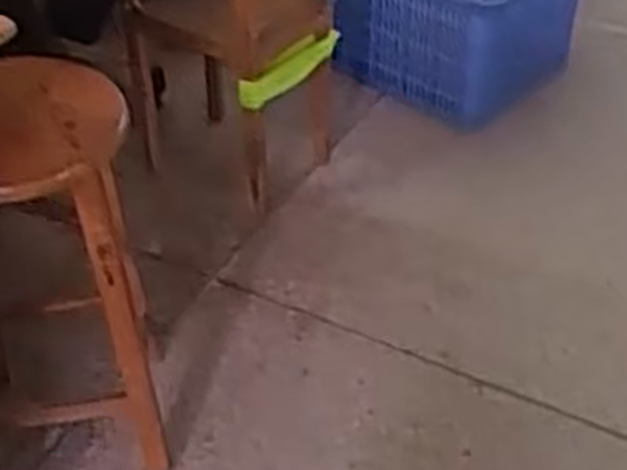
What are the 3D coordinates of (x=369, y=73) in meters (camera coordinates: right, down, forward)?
(0.141, -0.409, 2.762)

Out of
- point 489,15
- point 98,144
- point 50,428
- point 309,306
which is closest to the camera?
point 98,144

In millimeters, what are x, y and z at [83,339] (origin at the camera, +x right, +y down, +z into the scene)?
(-385, 175, 1816)

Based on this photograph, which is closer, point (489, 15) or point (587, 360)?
point (587, 360)

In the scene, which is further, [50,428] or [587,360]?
[587,360]

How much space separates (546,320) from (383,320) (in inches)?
11.96

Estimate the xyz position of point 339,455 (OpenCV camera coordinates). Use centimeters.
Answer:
(4.1, 35.5, 174.0)

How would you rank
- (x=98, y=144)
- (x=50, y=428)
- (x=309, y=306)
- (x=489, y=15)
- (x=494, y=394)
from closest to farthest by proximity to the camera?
(x=98, y=144) < (x=50, y=428) < (x=494, y=394) < (x=309, y=306) < (x=489, y=15)

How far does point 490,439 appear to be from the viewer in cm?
178.8

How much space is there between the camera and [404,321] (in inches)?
79.21

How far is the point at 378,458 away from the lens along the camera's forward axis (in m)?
1.74

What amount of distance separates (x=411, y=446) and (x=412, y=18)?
1134mm

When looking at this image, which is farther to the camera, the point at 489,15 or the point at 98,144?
the point at 489,15

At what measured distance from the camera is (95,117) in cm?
146.3

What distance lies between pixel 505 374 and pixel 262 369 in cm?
43.3

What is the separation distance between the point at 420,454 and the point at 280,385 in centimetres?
28.5

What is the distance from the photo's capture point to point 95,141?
4.866ft

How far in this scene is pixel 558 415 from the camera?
6.010 ft

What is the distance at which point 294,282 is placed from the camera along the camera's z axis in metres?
2.10

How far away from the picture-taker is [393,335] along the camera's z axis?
1989 mm

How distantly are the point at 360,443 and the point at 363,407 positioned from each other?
4.29 inches

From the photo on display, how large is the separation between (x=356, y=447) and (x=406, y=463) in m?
0.09

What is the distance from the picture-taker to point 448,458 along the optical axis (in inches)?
69.23
